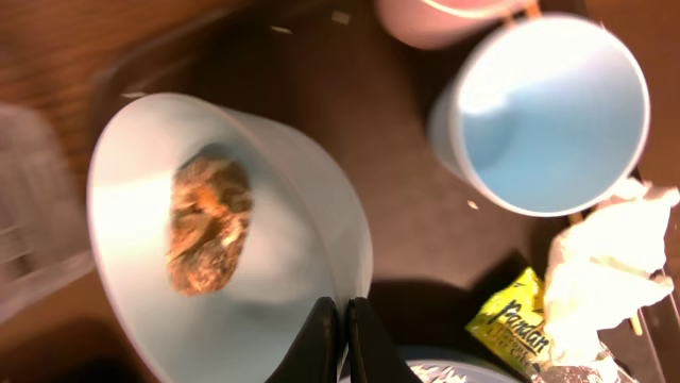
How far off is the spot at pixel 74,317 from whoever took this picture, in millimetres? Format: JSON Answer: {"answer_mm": 235}
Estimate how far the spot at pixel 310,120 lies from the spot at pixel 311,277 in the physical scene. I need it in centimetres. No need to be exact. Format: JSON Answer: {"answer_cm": 11}
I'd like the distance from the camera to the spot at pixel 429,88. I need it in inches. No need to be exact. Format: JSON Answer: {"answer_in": 8}
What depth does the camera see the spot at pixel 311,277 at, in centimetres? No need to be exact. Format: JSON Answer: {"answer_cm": 14}
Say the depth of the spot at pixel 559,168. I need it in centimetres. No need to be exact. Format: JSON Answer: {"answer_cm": 16}
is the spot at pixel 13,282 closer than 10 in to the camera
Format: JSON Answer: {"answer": true}
